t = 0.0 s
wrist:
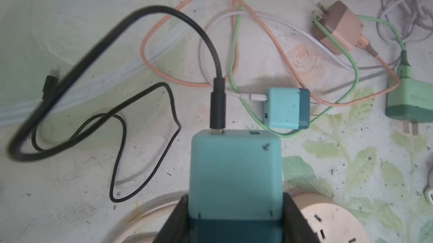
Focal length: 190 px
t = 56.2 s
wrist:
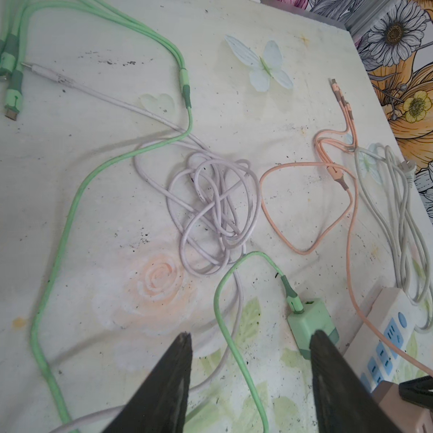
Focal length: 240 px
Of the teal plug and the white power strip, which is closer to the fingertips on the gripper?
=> The teal plug
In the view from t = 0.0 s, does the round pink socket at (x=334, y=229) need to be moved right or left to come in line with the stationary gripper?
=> Left
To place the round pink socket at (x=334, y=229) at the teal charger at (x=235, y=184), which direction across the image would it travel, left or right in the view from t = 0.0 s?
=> Left
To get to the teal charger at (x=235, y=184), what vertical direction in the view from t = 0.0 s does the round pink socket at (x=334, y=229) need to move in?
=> Up
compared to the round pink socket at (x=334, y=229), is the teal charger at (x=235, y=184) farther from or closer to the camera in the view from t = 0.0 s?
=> Closer
